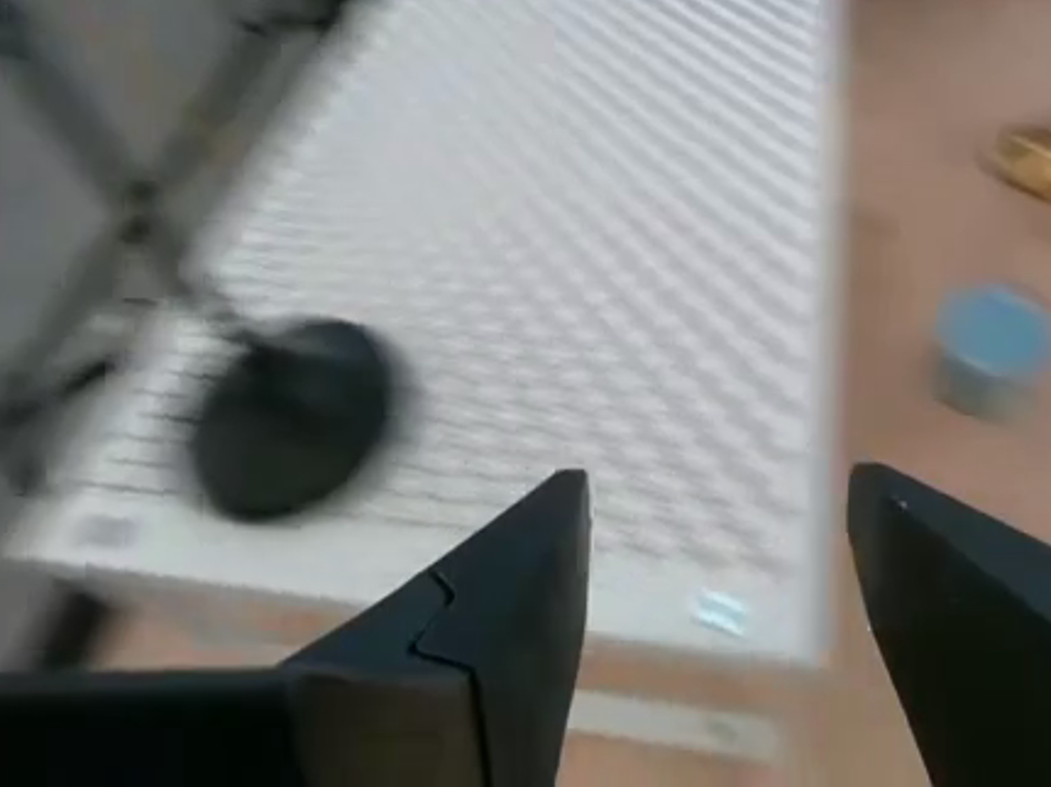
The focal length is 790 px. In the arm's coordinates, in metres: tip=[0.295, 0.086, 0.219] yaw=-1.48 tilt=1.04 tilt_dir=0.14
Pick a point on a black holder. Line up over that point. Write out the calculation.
Black holder: at (292, 416)
Going straight down, the gripper lands: below the image
Offset right in the image ≈ -0.114 m
Offset up in the image ≈ 0.071 m
Image right, in the arm's axes = (cos(yaw), sin(yaw)) = (cos(-1.48), sin(-1.48)) = (0.091, -0.996)
Image up, in the arm's axes = (-sin(yaw), cos(yaw)) = (0.996, 0.091)
Move = offset right × image right + offset up × image up = -0.114 × (0.091, -0.996) + 0.071 × (0.996, 0.091) = (0.060, 0.120) m
Target = tip + move = (0.295, 0.086) + (0.060, 0.120) = (0.355, 0.206) m
Distance to move = √(0.060² + 0.120²) = 0.134 m
Lined up already (within 0.02 m)? 0.134 ≥ 0.02, so no
